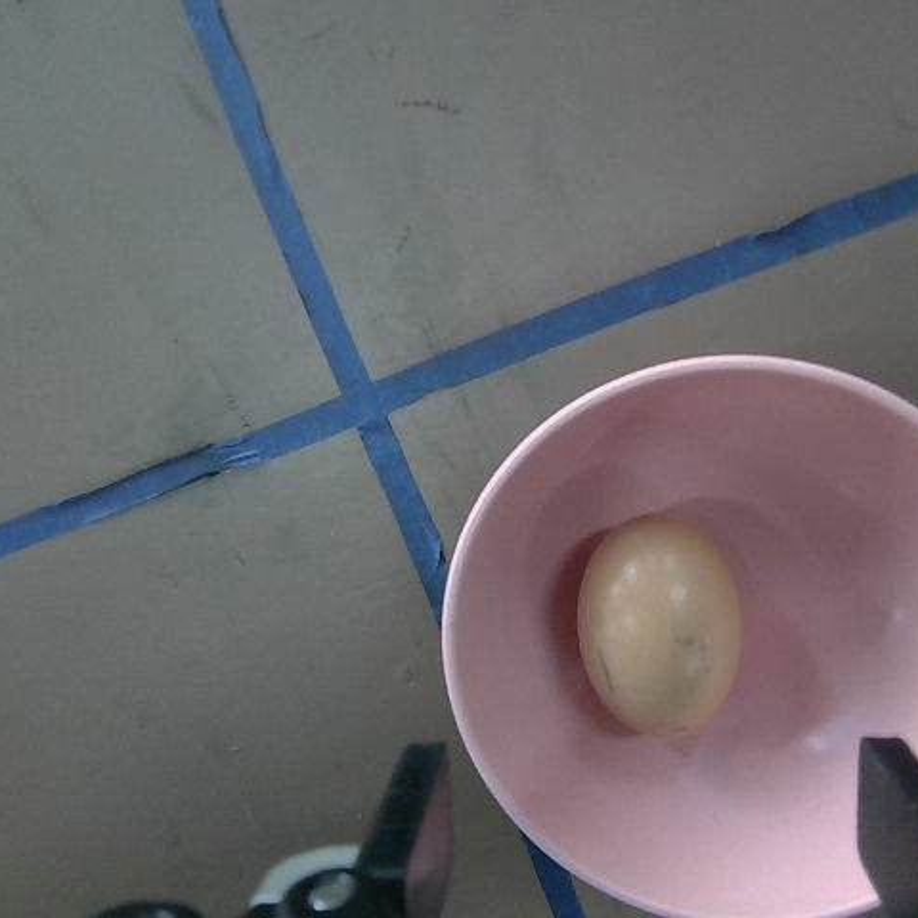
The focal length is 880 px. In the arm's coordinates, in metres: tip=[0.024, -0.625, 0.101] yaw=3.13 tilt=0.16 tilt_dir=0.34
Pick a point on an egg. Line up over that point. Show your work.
Egg: pixel (658, 611)
Where the gripper would land: (666, 657)
Gap right in the image ≈ -0.002 m
Gap up in the image ≈ 0.011 m
Image right, in the arm's axes = (cos(yaw), sin(yaw)) = (cos(3.13), sin(3.13)) = (-1.000, 0.012)
Image up, in the arm's axes = (-sin(yaw), cos(yaw)) = (-0.012, -1.000)
Move = gap right × image right + gap up × image up = -0.002 × (-1.000, 0.012) + 0.011 × (-0.012, -1.000) = (0.002, -0.011) m
Goal = tip + move = (0.024, -0.625) + (0.002, -0.011) = (0.026, -0.636) m
Length of the move = √(0.002² + (-0.011)²) = 0.011 m
Already lined up (within 0.02 m)? 0.011 < 0.02, so yes
